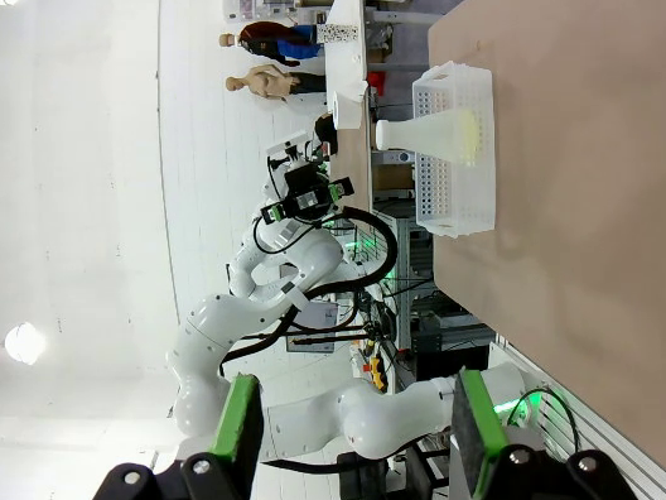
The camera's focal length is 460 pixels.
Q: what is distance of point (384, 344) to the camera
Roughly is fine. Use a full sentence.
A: Point (384, 344) appears at a camera distance of 205cm.
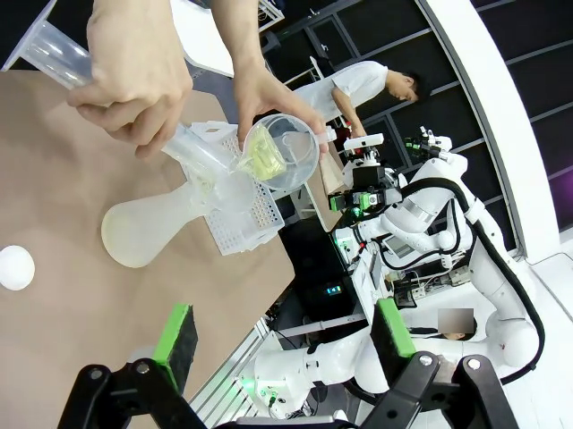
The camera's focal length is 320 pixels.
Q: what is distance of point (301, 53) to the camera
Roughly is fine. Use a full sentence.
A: Point (301, 53) appears at a camera distance of 449cm.
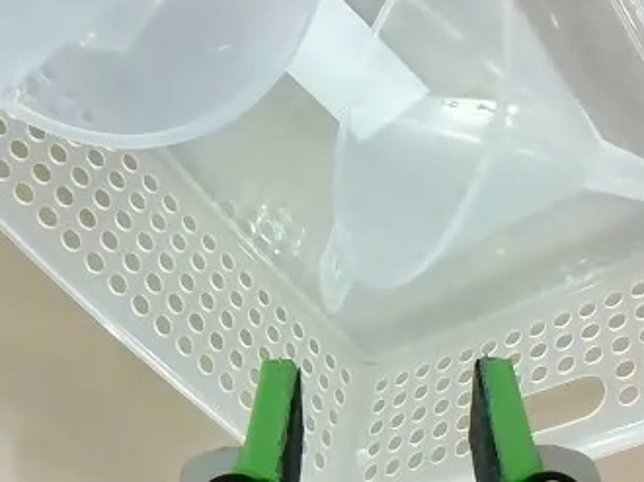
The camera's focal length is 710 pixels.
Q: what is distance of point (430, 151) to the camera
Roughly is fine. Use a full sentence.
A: Point (430, 151) appears at a camera distance of 27cm.
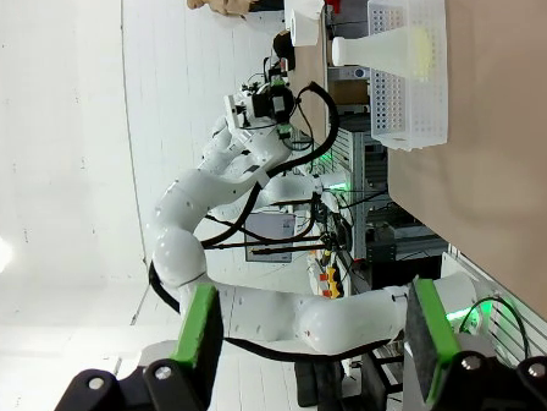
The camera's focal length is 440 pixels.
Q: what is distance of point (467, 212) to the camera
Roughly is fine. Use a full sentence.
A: Point (467, 212) appears at a camera distance of 67cm.
